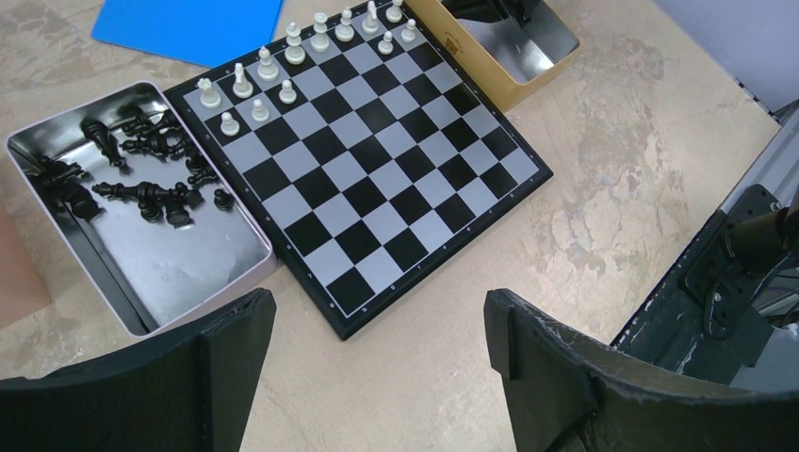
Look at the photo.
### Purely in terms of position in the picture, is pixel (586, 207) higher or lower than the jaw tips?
Higher

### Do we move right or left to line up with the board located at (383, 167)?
Left

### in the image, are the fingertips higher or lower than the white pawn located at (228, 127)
Lower

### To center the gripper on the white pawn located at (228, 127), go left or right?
Left

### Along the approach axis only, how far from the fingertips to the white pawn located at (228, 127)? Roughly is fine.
236 millimeters

